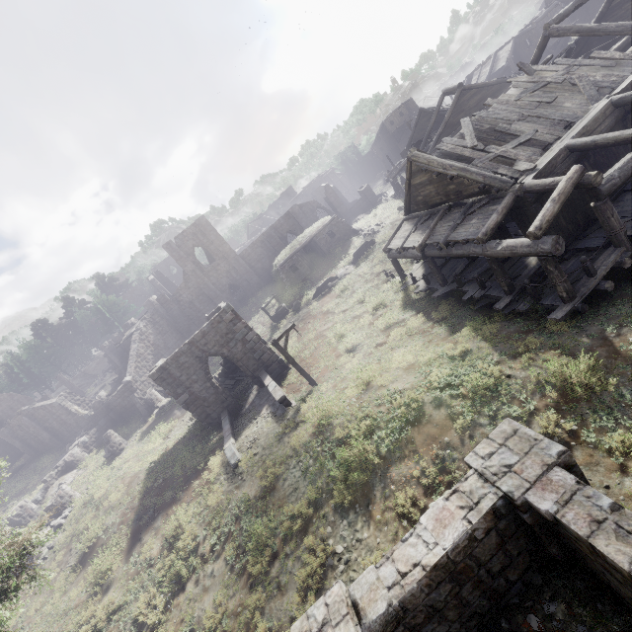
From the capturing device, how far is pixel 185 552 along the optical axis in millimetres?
11781

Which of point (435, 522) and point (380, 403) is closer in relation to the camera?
point (435, 522)

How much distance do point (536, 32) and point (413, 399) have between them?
4627 centimetres

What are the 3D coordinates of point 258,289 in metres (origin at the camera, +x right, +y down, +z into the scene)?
(-7.12, -3.23, 38.97)

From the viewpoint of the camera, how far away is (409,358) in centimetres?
1325

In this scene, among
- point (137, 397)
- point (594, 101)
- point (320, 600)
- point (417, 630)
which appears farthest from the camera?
point (137, 397)

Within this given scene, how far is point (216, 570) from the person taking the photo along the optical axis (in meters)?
10.6

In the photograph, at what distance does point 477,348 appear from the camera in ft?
37.4

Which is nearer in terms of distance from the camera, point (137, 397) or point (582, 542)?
point (582, 542)

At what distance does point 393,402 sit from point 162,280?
4327cm

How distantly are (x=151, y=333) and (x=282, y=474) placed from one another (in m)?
27.7

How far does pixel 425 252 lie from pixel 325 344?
841cm

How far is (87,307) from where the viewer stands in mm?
75250

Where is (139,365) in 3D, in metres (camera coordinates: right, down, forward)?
(-17.13, 4.85, 30.70)

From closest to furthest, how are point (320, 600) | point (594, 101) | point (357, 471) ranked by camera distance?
1. point (320, 600)
2. point (357, 471)
3. point (594, 101)

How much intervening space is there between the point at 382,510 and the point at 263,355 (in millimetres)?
12480

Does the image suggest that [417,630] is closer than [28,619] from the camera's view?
Yes

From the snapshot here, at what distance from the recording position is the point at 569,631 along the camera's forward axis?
534 centimetres

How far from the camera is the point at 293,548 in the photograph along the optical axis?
9.54m

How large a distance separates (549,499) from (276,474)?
918 cm

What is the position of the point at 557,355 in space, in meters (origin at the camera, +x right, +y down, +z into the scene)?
(7.13, 1.15, 9.33)

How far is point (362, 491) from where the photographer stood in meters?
9.65

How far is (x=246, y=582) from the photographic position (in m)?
9.62
